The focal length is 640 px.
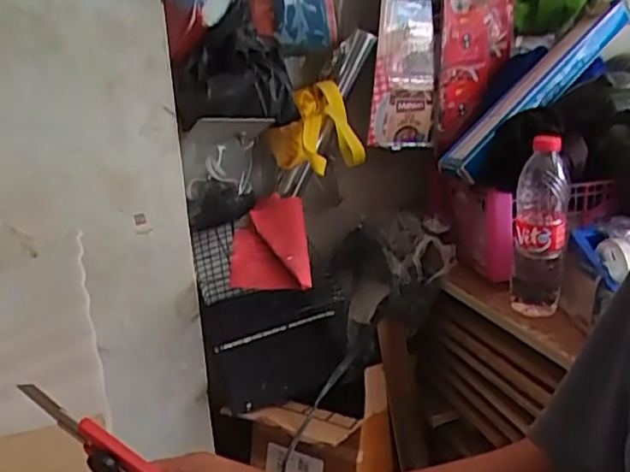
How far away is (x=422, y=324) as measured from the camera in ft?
3.085

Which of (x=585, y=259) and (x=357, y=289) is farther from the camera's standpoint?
(x=357, y=289)

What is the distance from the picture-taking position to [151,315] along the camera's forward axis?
86.4cm

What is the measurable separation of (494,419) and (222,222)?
0.491 meters

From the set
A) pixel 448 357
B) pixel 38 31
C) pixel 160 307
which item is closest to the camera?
pixel 38 31

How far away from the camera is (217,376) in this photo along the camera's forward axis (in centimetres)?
89.6

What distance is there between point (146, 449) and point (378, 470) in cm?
34.1

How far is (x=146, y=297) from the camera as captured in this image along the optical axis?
2.778 ft

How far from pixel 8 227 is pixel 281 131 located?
0.366 m

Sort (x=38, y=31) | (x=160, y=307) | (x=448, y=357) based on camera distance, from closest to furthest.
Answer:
(x=38, y=31) → (x=160, y=307) → (x=448, y=357)

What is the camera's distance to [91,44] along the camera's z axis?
73.5cm

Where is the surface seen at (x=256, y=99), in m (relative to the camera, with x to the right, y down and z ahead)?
(-0.074, -0.172, 0.799)

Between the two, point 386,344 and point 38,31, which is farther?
point 386,344

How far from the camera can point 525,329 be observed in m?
0.779

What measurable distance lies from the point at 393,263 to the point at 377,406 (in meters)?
0.208

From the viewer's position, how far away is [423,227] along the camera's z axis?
91.6 cm

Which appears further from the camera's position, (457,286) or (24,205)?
(457,286)

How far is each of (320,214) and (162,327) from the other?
32.1 centimetres

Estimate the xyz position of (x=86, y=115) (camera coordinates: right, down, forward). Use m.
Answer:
(-0.270, -0.143, 0.750)

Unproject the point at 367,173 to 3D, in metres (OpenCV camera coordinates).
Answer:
(0.089, -0.106, 1.075)

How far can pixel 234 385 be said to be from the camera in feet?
2.997

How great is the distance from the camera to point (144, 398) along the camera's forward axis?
0.913 metres

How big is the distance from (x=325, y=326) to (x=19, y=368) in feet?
1.516
